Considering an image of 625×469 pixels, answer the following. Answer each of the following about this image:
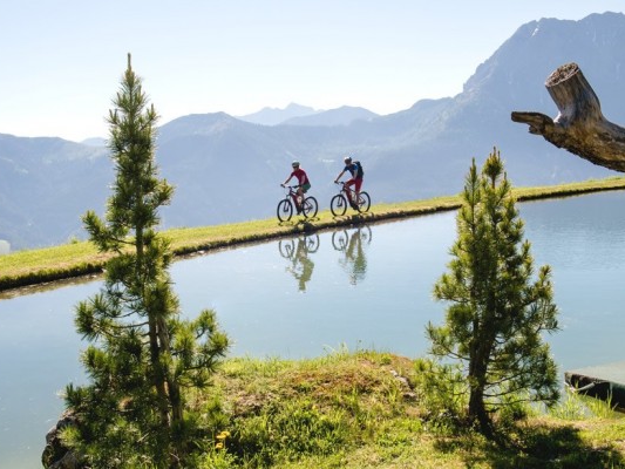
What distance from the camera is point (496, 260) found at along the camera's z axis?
7363mm

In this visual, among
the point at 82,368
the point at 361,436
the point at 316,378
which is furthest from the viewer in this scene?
the point at 82,368

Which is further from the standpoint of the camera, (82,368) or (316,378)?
(82,368)

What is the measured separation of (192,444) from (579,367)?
677 centimetres

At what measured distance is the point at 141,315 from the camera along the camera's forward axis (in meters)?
6.49

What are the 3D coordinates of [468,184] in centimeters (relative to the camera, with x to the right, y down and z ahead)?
(198, -63, 765)

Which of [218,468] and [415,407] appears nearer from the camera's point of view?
[218,468]

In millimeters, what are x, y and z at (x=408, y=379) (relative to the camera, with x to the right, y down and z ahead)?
(1513, 2285, 9452)

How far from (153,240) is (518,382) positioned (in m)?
4.76

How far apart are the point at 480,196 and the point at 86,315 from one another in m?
4.87

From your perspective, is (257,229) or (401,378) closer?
(401,378)

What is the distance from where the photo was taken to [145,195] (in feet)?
21.5

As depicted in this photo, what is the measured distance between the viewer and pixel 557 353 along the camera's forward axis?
438 inches

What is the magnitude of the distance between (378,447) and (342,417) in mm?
892

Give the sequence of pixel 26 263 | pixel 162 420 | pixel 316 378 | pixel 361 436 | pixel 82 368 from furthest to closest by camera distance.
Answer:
pixel 26 263, pixel 82 368, pixel 316 378, pixel 361 436, pixel 162 420

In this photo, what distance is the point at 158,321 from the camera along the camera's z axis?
6398 millimetres

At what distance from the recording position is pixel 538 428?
766 centimetres

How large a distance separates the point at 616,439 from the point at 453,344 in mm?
2058

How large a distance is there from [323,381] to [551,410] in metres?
3.29

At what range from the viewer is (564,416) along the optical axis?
8.71 m

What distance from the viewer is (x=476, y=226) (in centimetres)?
752

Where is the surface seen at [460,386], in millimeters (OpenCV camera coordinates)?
(1940, 1998, 7910)

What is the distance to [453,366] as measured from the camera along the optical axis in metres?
8.51
